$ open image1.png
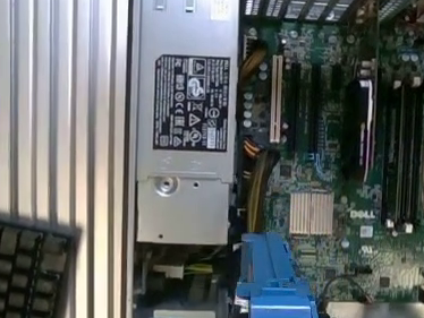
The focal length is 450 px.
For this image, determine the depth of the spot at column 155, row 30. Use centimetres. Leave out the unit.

31.2

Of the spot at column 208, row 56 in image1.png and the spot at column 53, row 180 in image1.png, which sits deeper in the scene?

spot at column 53, row 180 in image1.png

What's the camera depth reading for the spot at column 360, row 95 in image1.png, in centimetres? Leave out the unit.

38.7

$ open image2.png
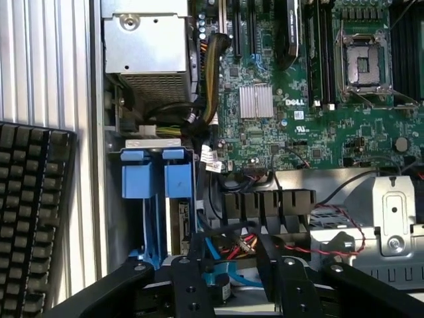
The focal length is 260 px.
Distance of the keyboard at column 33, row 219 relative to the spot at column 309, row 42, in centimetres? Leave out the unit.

43.4

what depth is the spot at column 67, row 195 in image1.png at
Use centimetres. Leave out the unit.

48.7

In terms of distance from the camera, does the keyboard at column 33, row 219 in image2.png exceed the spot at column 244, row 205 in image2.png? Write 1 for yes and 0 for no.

1

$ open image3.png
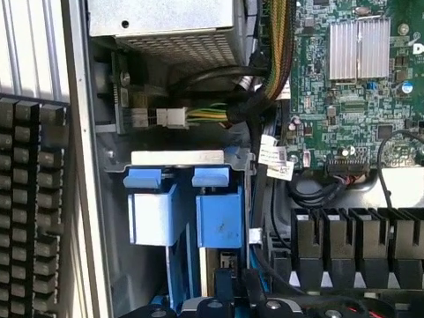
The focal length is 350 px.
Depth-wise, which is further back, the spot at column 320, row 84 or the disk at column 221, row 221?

spot at column 320, row 84

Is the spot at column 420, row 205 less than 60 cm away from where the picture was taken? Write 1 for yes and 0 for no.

1

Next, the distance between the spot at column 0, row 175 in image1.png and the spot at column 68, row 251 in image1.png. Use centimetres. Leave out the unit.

11.1

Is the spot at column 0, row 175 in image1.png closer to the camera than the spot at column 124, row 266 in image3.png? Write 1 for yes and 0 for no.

0

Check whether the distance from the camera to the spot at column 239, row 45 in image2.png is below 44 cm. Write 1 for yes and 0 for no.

1

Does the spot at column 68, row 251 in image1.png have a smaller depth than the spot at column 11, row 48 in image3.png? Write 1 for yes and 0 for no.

0

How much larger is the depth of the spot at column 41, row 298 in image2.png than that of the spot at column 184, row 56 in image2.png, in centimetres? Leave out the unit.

12.7

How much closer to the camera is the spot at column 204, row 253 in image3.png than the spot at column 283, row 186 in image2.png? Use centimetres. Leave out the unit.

19.1

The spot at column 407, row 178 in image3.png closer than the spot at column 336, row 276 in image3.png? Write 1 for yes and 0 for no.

0

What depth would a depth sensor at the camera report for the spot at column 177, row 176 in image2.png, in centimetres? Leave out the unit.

21.2

